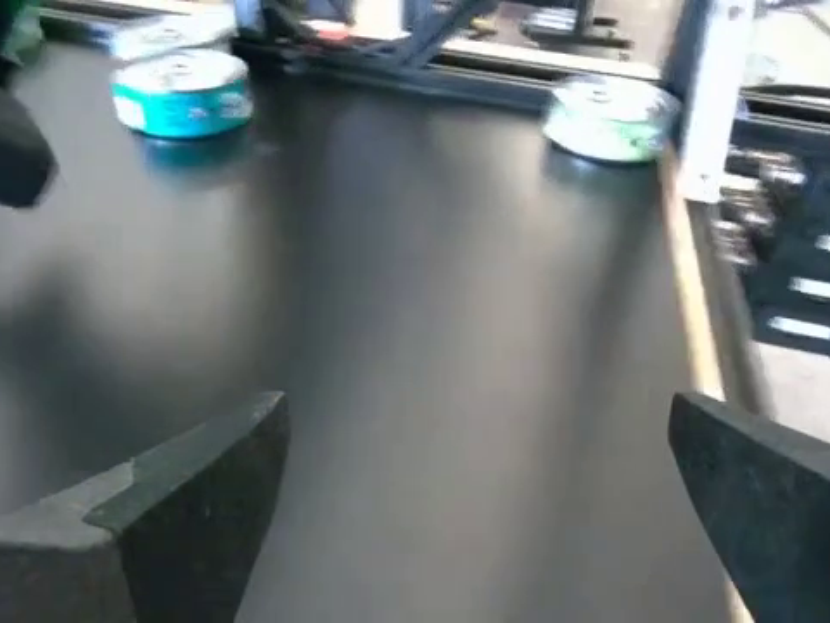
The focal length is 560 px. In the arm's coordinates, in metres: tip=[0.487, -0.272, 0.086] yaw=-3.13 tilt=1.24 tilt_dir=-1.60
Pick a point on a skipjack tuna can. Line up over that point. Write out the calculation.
Skipjack tuna can: at (178, 92)
Where the gripper would land: (431, 599)
Gap right in the picture ~ -0.169 m
Gap up in the picture ~ 0.293 m
Picture right, in the arm's axes = (cos(yaw), sin(yaw)) = (cos(-3.13), sin(-3.13)) = (-1.000, -0.012)
Picture up, in the arm's axes = (-sin(yaw), cos(yaw)) = (0.012, -1.000)
Move = gap right * picture right + gap up * picture up = -0.169 * (-1.000, -0.012) + 0.293 * (0.012, -1.000) = (0.173, -0.291) m
Goal = tip + move = (0.487, -0.272) + (0.173, -0.291) = (0.660, -0.563) m
Length of the move = sqrt(0.173**2 + (-0.291)**2) = 0.339 m
Lined up before moving (within 0.02 m)? 0.339 >= 0.02, so no
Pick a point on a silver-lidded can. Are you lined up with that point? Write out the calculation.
Silver-lidded can: at (609, 120)
Where the gripper would land: (431, 599)
Gap right in the picture ~ 0.112 m
Gap up in the picture ~ 0.301 m
Picture right, in the arm's axes = (cos(yaw), sin(yaw)) = (cos(-3.13), sin(-3.13)) = (-1.000, -0.012)
Picture up, in the arm's axes = (-sin(yaw), cos(yaw)) = (0.012, -1.000)
Move = gap right * picture right + gap up * picture up = 0.112 * (-1.000, -0.012) + 0.301 * (0.012, -1.000) = (-0.108, -0.302) m
Goal = tip + move = (0.487, -0.272) + (-0.108, -0.302) = (0.379, -0.574) m
Length of the move = sqrt((-0.108)**2 + (-0.302)**2) = 0.321 m
Lined up (within 0.02 m)? 0.321 >= 0.02, so no
